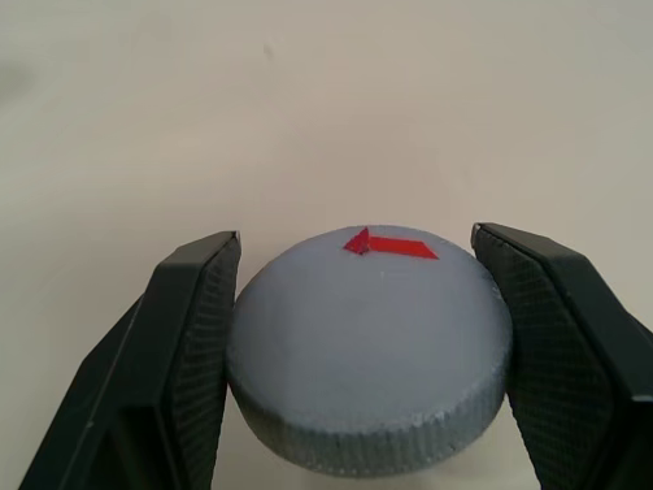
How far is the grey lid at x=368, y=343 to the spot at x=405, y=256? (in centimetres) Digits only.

2.0

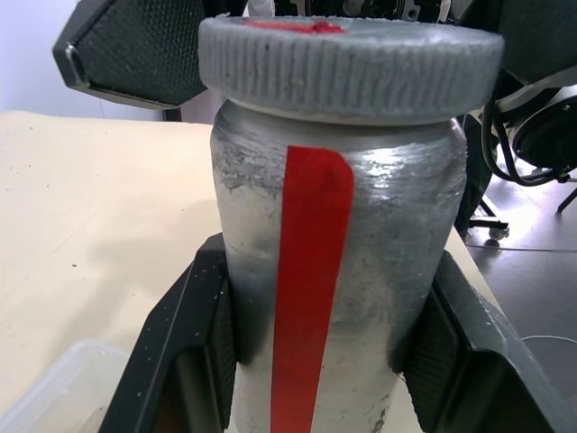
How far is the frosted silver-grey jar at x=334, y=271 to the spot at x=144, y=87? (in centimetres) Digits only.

5.0

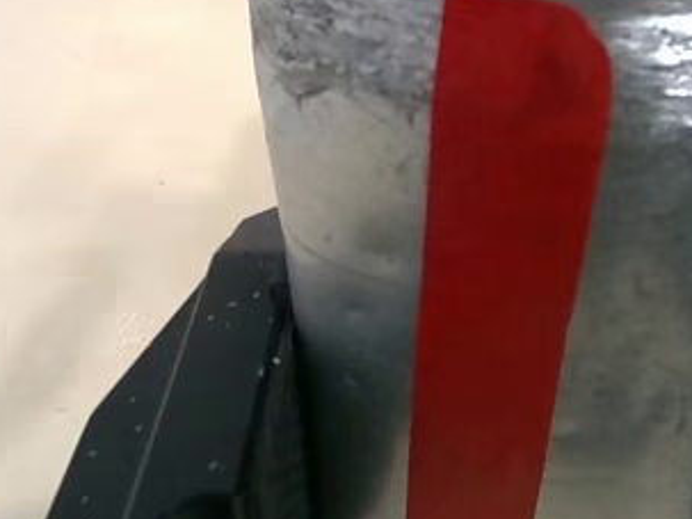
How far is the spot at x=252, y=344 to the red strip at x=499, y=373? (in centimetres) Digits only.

2.0

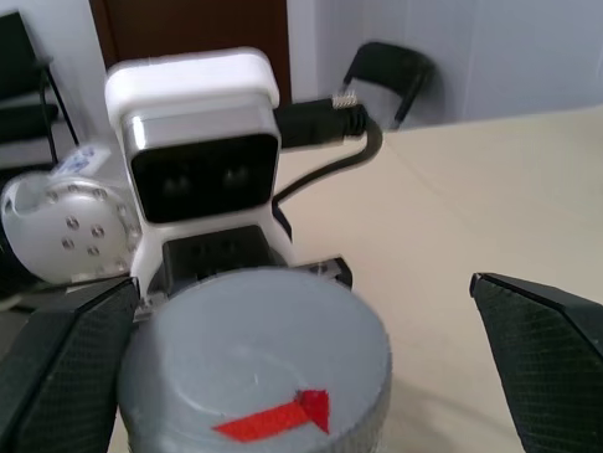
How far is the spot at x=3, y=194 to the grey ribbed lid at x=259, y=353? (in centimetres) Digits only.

21.3

